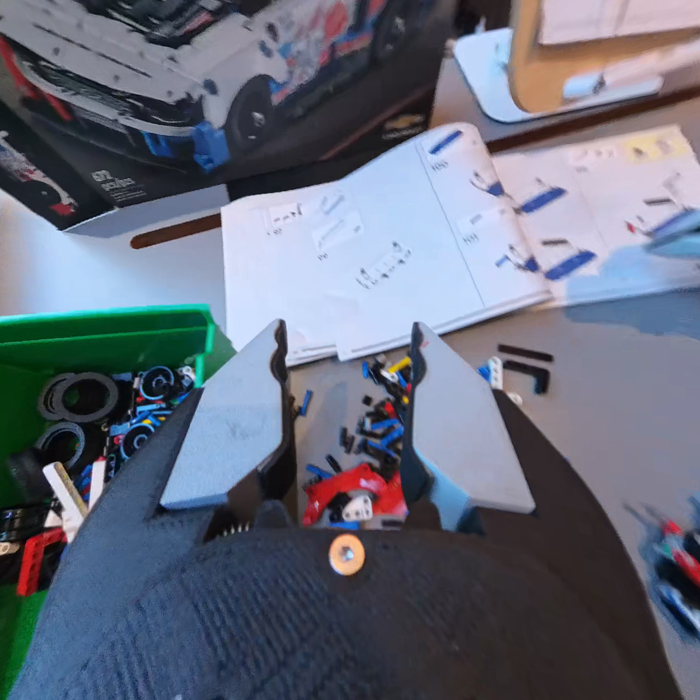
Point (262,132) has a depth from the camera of 31 centimetres.
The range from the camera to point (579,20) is 24 centimetres.
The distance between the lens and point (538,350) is 27 centimetres.
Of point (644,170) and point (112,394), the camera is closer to point (112,394).
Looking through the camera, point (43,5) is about 20 centimetres away.
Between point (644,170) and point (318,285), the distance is 38 centimetres.
